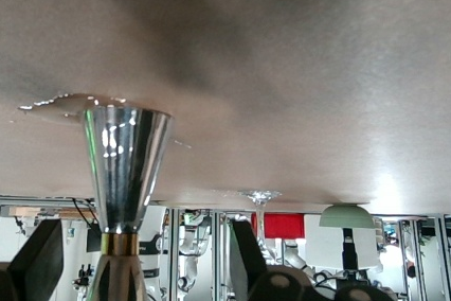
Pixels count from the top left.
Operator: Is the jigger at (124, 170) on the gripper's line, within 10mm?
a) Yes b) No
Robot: b)
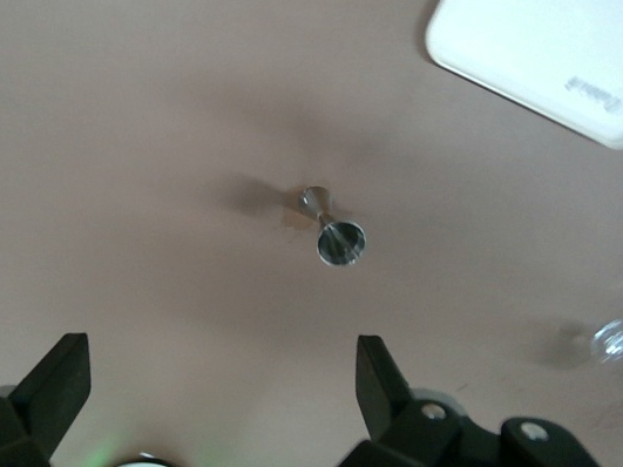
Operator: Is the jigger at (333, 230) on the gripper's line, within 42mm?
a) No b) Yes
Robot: a)
